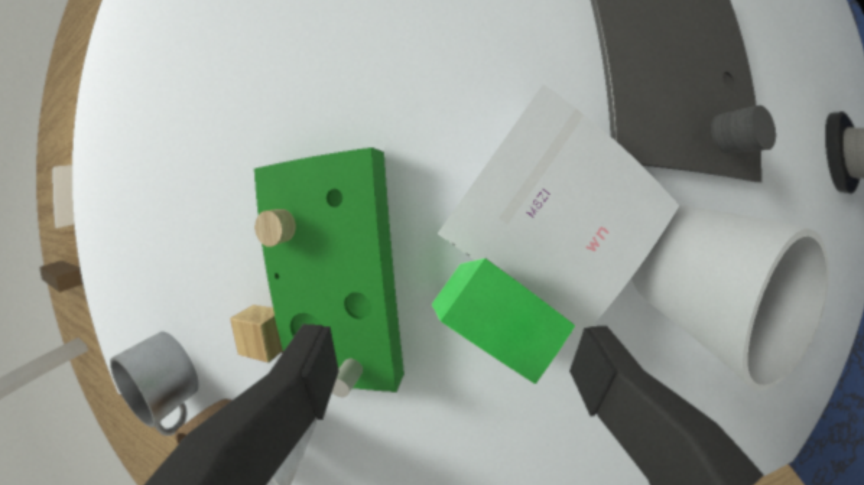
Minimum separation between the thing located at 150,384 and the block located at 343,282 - 16.9 cm
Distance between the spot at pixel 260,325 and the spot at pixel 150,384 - 17.8 cm
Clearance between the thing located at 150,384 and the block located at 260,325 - 13.2 cm
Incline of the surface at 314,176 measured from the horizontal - 0°
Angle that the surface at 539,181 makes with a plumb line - 90°
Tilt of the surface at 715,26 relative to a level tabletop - 0°
